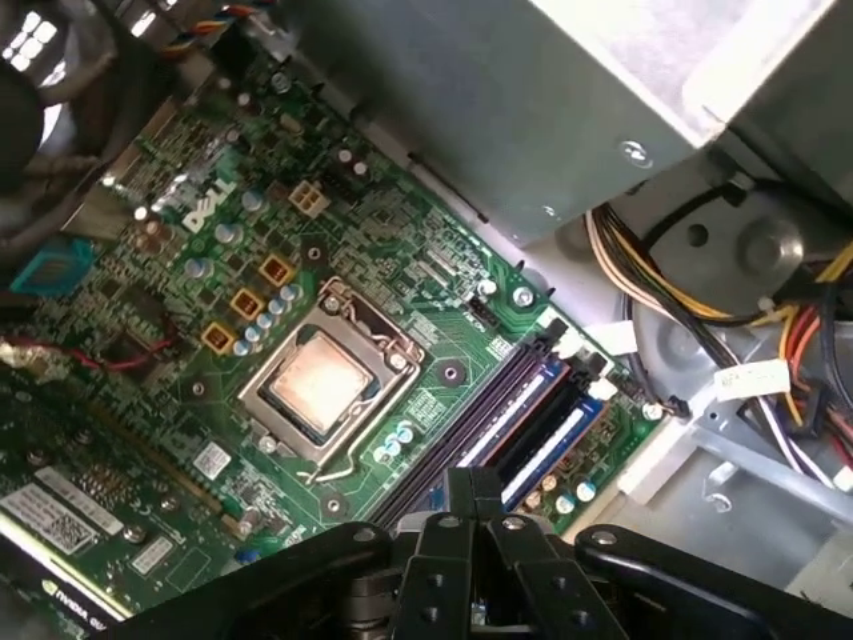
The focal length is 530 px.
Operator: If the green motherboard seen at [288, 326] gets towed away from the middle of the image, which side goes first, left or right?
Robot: left
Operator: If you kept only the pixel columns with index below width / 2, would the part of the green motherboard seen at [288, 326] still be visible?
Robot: yes
